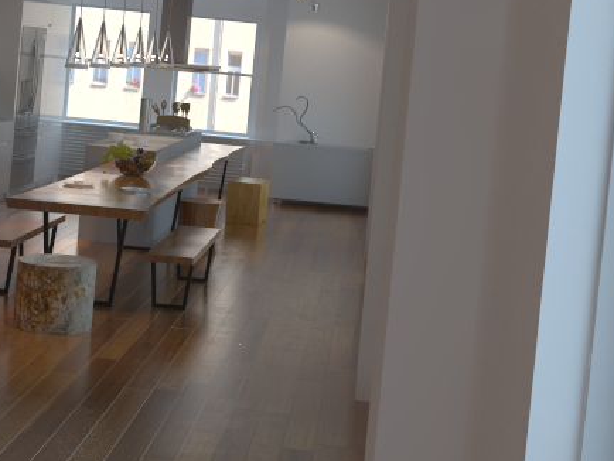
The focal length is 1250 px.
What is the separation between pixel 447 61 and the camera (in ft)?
5.79

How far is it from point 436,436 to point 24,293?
19.8 ft

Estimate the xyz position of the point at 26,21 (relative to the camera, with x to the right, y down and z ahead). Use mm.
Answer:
(-2970, -2214, 13355)

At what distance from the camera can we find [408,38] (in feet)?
7.15

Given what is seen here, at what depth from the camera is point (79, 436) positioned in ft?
18.8

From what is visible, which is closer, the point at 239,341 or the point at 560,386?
the point at 560,386

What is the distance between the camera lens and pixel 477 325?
1771 mm

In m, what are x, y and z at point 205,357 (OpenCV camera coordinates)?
(-0.57, 0.72, 7.34)

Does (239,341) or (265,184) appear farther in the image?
(265,184)

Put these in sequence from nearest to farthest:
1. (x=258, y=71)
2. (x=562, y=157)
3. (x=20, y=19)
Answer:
1. (x=562, y=157)
2. (x=20, y=19)
3. (x=258, y=71)

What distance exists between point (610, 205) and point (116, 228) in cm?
1005

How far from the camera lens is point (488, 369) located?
1579 millimetres

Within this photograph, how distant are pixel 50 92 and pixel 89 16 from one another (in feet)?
5.36

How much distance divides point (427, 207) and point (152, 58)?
9870 mm

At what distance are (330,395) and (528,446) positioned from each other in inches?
220

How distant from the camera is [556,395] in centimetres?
119

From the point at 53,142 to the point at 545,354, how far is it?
14.2 metres

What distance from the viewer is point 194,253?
27.9ft

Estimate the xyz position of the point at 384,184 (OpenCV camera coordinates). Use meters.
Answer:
(0.40, -0.24, 6.53)

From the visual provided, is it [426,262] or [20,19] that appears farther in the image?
[20,19]

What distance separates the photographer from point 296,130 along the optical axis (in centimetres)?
1515

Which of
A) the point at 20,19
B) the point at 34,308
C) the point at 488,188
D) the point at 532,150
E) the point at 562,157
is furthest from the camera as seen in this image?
the point at 20,19

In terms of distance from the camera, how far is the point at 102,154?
35.9 feet
